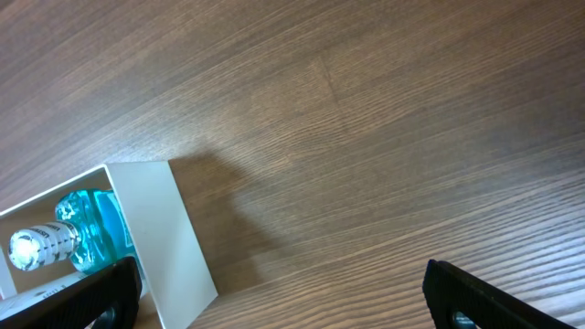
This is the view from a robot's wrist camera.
Question: what's the forward distance to the container at pixel [172, 228] from the fingertips along the gripper's pointing direction
Round it.
Answer: 20 cm

Question: Tell me the sideways offset of the container at pixel [172, 228] relative to the end effector. Round it.
Answer: 14 cm left

